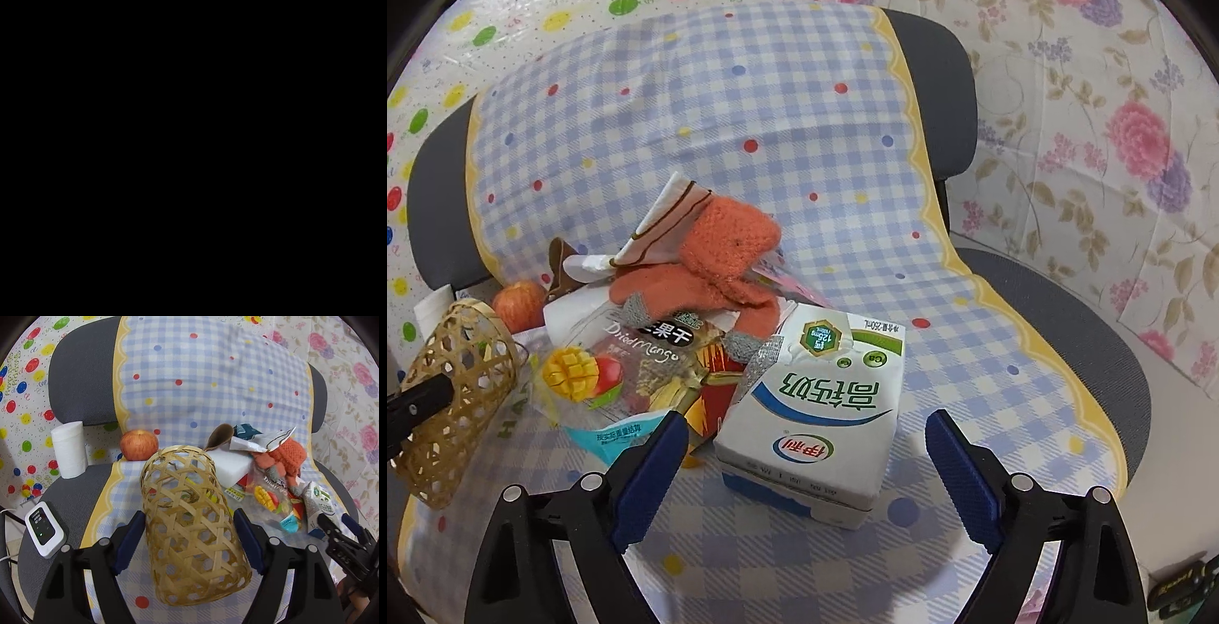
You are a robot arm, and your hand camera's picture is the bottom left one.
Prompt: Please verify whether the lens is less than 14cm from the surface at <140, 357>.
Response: no

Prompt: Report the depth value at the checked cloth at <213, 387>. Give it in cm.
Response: 25.3

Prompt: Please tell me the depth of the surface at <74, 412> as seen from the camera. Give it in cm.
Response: 21.7

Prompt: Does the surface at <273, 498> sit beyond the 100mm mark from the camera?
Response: yes

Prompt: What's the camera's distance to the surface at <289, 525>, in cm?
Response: 16.1

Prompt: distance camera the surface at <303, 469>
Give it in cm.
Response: 33.6

